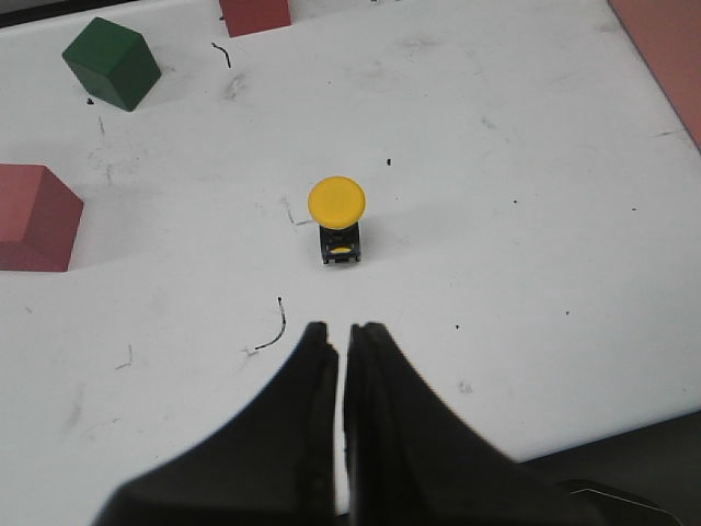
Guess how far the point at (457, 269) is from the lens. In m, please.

Approximately 0.406 metres.

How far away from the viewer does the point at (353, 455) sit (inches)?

Close to 4.0 inches.

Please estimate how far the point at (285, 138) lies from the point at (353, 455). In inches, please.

Looks like 15.1 inches.

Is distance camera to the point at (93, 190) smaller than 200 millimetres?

no

